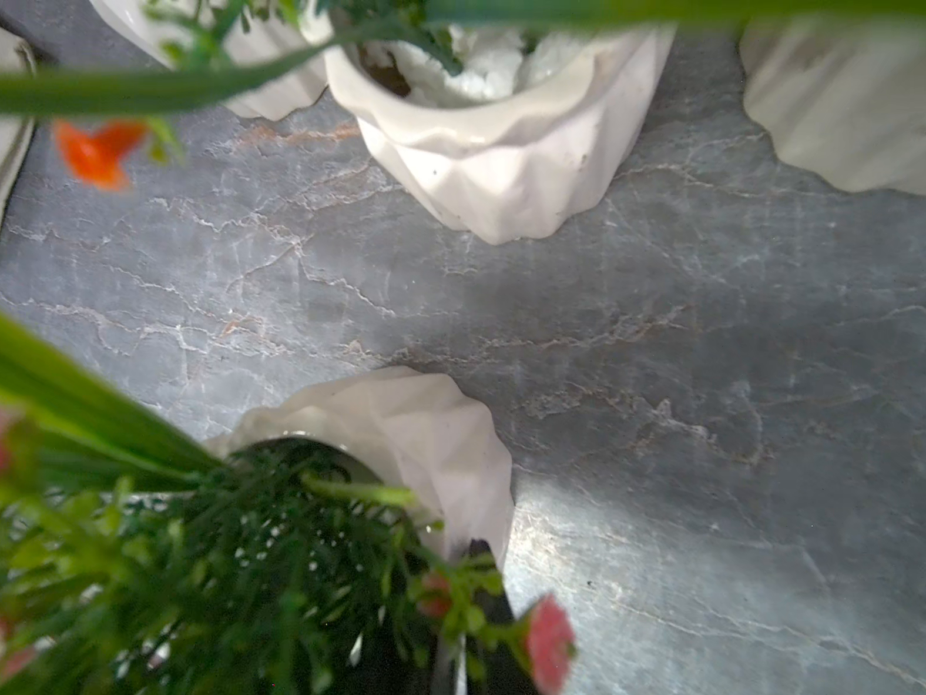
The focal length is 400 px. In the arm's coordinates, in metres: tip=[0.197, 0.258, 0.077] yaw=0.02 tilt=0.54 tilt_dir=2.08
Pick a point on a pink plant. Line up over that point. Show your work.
Pink plant: pixel (551, 638)
Where the gripper would land: (488, 480)
Gap right in the picture: about 0.025 m
Gap up in the picture: about 0.006 m, after correcting for the viewing angle (in raw pixels, the point is below the landing spot)
Picture right, in the arm's axes = (cos(yaw), sin(yaw)) = (cos(0.02), sin(0.02)) = (1.000, 0.020)
Picture up, in the arm's axes = (-sin(yaw), cos(yaw)) = (-0.020, 1.000)
Move = gap right * picture right + gap up * picture up = 0.025 * (1.000, 0.020) + 0.006 * (-0.020, 1.000) = (0.025, 0.007) m
Target = tip + move = (0.197, 0.258) + (0.025, 0.007) = (0.222, 0.265) m
Distance to move = sqrt(0.025^2 + 0.007^2) = 0.026 m
Lined up to begin with (within 0.02 m)? 0.026 >= 0.02, so no
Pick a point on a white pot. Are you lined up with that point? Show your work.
White pot: pixel (876, 104)
Where the gripper would land: (488, 480)
Gap right in the picture: about 0.101 m
Gap up in the picture: about 0.106 m
Picture right, in the arm's axes = (cos(yaw), sin(yaw)) = (cos(0.02), sin(0.02)) = (1.000, 0.020)
Picture up, in the arm's axes = (-sin(yaw), cos(yaw)) = (-0.020, 1.000)
Move = gap right * picture right + gap up * picture up = 0.101 * (1.000, 0.020) + 0.106 * (-0.020, 1.000) = (0.099, 0.108) m
Target = tip + move = (0.197, 0.258) + (0.099, 0.108) = (0.296, 0.366) m
Distance to move = sqrt(0.099^2 + 0.108^2) = 0.147 m
Lined up (within 0.02 m)? 0.147 >= 0.02, so no
